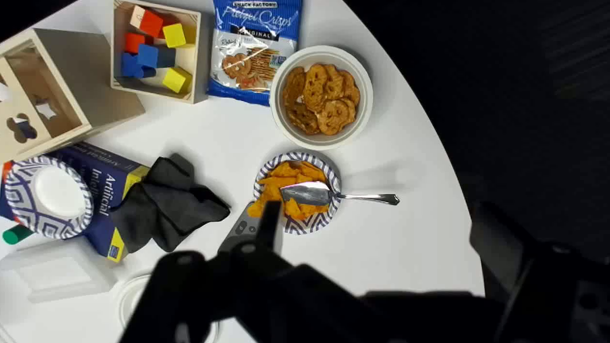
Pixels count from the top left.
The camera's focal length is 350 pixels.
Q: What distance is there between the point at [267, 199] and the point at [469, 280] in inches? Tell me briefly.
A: Straight line: 16.0 in.
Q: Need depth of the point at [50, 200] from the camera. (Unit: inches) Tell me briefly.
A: About 25.0 in.
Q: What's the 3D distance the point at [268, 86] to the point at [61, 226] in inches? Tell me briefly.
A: Close to 17.3 in.
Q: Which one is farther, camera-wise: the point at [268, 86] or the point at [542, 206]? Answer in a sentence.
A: That's the point at [542, 206].
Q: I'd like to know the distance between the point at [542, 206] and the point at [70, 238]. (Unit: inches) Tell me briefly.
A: Close to 61.5 in.
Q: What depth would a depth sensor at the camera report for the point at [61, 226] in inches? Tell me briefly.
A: Around 24.7 in.
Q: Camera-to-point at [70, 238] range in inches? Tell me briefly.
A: 25.1 in.
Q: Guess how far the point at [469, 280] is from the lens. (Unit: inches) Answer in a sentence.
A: It's about 26.0 in away.
